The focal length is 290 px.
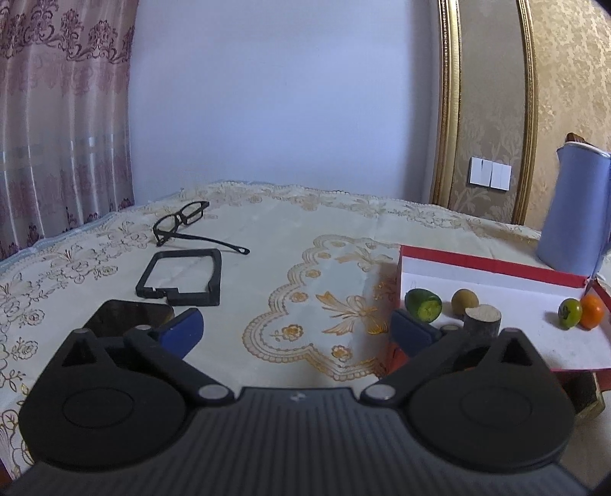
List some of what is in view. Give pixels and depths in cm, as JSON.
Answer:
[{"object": "green fruit", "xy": [423, 305], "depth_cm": 22.9}]

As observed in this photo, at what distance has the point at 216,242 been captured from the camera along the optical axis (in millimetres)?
367

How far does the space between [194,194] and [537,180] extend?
1.165m

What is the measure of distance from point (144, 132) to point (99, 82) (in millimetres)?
320

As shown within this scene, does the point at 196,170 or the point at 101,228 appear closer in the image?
the point at 101,228

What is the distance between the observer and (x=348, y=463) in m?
0.039

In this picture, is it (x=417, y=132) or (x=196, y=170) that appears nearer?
(x=417, y=132)

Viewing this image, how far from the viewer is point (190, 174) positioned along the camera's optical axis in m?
1.056

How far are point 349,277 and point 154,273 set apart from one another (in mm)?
228

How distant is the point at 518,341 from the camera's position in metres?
0.070

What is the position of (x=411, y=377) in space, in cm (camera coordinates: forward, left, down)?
(6.5, -3.0, 3.6)

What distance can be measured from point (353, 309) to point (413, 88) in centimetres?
88.5

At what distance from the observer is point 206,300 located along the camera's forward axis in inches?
10.07

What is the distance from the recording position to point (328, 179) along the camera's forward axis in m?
0.985

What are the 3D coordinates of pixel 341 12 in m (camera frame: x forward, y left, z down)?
(0.758, -0.153, -0.808)

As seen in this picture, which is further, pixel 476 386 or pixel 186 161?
pixel 186 161

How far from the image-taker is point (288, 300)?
0.894 ft

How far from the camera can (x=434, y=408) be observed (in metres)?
0.051
